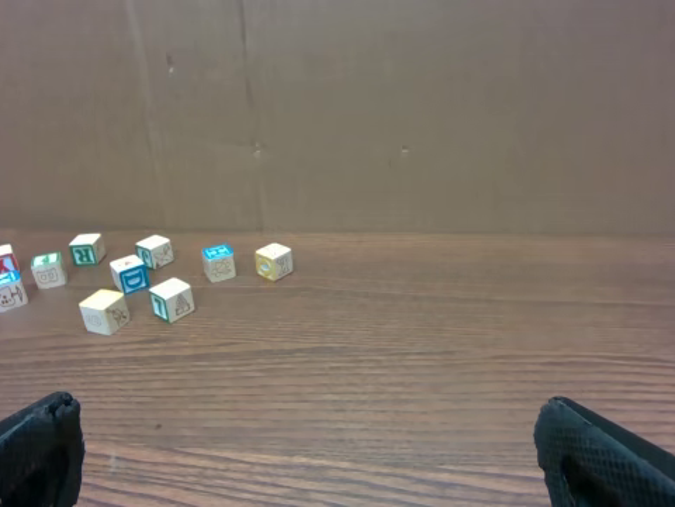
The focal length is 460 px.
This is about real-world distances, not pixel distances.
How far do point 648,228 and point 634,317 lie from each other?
0.218m

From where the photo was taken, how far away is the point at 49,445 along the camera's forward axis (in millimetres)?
82

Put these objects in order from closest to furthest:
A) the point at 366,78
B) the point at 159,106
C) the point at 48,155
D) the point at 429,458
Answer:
the point at 429,458
the point at 366,78
the point at 159,106
the point at 48,155

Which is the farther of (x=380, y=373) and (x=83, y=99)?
(x=83, y=99)

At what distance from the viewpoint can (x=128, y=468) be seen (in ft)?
0.981

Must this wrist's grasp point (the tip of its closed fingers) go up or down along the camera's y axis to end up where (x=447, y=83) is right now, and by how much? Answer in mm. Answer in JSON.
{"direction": "up", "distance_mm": 238}

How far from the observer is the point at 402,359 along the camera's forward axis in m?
0.395

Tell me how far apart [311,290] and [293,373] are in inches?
5.33

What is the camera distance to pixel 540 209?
23.80 inches

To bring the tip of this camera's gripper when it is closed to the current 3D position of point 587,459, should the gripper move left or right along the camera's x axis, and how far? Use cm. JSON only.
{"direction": "right", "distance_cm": 4.7}

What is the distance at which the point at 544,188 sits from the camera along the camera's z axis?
593 mm

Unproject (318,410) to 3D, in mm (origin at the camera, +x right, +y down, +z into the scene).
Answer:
(-15, 118, 344)

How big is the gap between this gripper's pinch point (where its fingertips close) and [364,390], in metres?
0.278

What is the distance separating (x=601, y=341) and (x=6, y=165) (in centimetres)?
79.7

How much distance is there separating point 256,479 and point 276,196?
0.410m

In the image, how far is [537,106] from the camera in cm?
55.2

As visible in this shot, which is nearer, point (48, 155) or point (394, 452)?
point (394, 452)

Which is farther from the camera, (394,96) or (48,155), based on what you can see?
(48,155)

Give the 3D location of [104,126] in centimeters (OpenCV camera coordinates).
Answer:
(-32.1, -17.5, 61.3)

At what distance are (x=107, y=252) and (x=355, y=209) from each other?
0.341m

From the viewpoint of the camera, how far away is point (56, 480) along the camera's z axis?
0.276ft

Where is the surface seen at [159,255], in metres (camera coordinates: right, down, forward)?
(-0.218, 0.003, 0.550)

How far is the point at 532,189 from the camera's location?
0.595 meters

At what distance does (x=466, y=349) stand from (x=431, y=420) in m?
0.092

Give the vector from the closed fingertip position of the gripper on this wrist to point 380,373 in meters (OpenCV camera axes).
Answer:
(0.039, 0.065, 0.286)

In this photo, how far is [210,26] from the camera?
1.787ft

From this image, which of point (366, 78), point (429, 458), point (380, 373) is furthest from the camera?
point (366, 78)
